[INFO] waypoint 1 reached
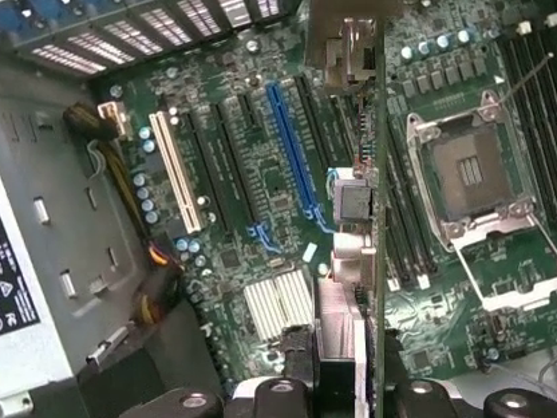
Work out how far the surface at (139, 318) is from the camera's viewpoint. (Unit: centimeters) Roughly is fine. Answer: 32 cm
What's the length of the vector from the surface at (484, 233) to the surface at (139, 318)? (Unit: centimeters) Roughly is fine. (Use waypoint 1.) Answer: 23 cm
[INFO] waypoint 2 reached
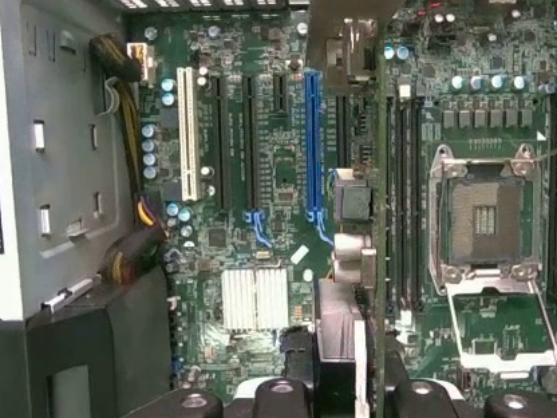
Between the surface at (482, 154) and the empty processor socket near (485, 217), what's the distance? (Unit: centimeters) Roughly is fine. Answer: 4 cm
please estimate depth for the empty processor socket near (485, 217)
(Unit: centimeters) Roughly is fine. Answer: 35 cm
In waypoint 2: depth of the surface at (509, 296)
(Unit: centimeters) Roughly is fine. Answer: 36 cm
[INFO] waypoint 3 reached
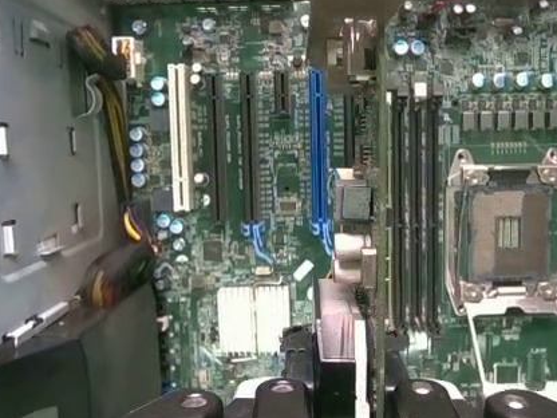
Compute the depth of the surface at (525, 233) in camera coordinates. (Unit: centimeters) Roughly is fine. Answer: 31 cm
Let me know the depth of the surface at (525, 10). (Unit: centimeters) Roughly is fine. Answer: 30 cm
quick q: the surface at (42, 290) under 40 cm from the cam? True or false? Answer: true
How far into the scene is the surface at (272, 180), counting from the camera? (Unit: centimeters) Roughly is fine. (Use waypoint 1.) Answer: 38 cm
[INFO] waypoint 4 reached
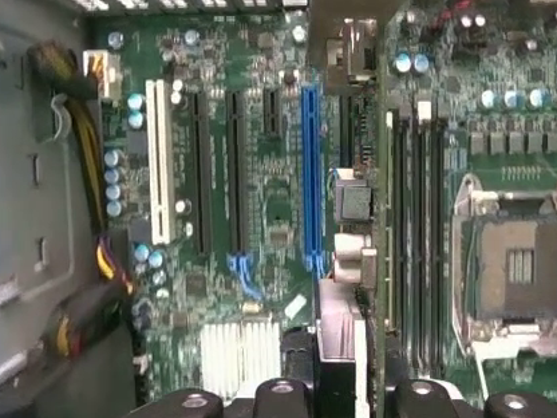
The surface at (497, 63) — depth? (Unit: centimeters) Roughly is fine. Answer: 28 cm
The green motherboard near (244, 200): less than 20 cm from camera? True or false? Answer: false
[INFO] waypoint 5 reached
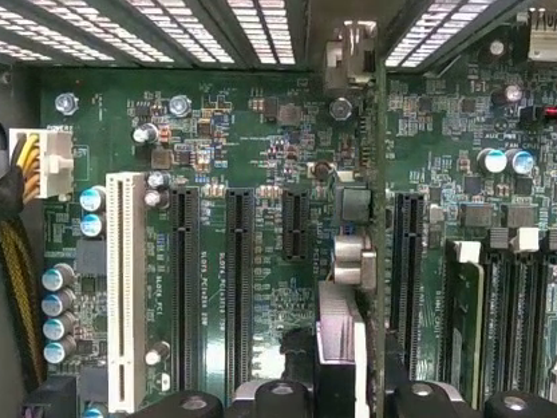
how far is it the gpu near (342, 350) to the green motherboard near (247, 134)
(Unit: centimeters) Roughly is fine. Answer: 10 cm
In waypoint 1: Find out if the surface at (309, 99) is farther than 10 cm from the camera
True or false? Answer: true
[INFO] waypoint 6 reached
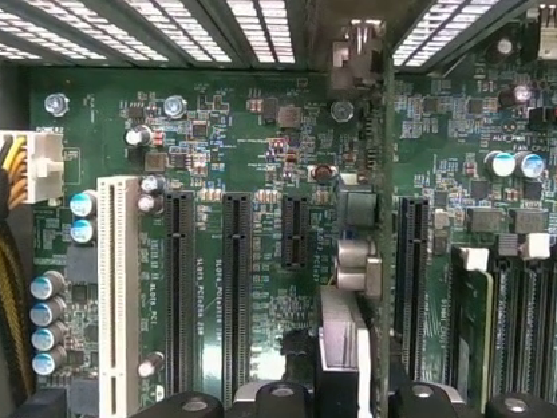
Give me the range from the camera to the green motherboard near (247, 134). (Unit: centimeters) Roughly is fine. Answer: 19 cm
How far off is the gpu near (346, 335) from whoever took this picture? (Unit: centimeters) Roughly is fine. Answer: 12 cm
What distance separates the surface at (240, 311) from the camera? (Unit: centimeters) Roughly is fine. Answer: 19 cm
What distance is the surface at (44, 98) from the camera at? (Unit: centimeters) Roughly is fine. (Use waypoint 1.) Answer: 30 cm
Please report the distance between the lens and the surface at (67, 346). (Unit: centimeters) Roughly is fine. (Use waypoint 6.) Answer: 20 cm
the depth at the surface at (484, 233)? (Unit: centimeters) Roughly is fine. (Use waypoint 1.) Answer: 36 cm
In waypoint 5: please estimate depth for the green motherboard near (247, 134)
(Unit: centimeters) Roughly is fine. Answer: 19 cm
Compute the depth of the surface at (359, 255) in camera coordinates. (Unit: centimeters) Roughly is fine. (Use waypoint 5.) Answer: 13 cm
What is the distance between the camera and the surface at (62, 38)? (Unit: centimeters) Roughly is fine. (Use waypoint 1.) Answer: 28 cm
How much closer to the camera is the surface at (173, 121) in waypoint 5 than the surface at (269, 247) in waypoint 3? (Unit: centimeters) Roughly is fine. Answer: 13 cm
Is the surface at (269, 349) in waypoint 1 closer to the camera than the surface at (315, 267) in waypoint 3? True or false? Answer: false
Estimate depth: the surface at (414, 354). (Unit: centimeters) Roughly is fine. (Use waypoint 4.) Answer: 29 cm
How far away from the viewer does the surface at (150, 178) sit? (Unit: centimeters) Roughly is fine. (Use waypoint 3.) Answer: 33 cm
